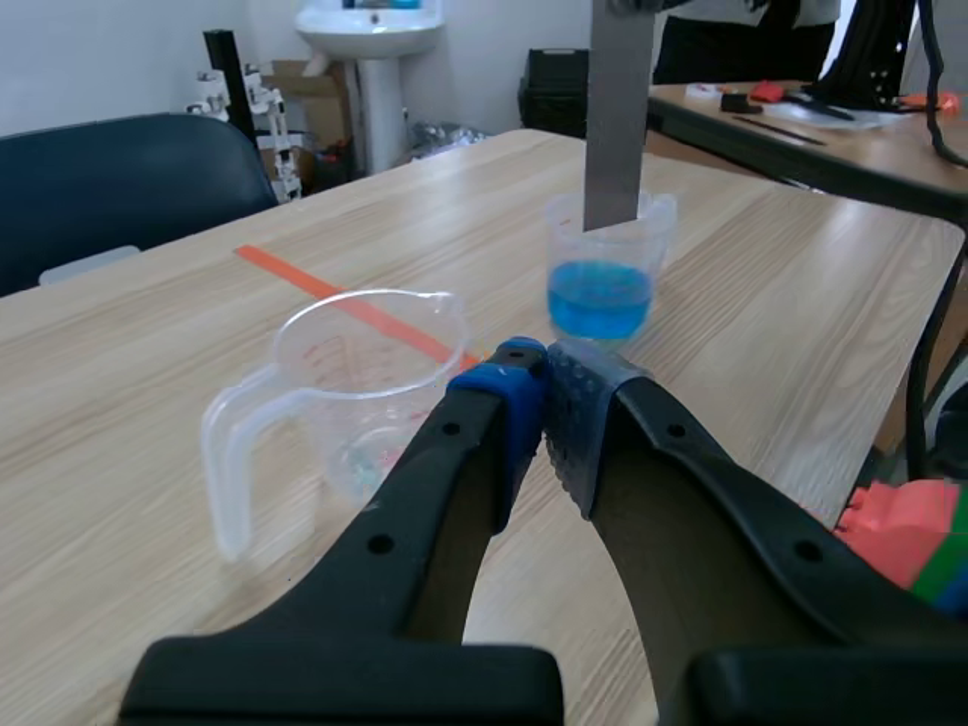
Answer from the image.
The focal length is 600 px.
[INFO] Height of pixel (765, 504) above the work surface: 194mm.
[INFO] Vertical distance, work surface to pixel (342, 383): 39mm.
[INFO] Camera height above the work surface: 242mm.
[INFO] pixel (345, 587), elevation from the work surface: 194mm.
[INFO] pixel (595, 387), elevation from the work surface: 187mm.
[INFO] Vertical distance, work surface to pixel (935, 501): 51mm.
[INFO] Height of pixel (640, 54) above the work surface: 189mm.
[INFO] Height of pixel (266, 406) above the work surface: 79mm.
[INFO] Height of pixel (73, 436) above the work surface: 0mm.
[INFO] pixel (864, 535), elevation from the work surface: 30mm.
